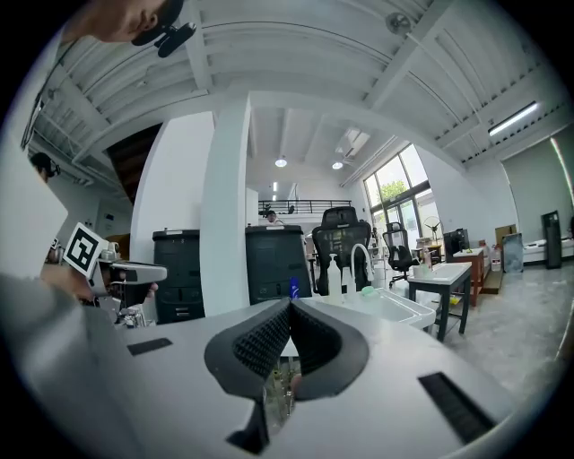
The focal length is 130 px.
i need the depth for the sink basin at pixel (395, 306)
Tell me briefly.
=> Depth: 0.55 metres.
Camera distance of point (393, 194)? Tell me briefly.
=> Close to 5.15 metres.
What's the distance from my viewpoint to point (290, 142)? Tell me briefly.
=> Estimated at 5.90 metres.
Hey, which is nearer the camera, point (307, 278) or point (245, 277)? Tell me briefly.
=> Point (245, 277), by the look of it.
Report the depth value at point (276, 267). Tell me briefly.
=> 1.02 metres.
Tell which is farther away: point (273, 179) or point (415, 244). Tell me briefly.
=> Point (273, 179), it's more distant.
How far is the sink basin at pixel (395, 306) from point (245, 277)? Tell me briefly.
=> Straight line: 0.90 metres.
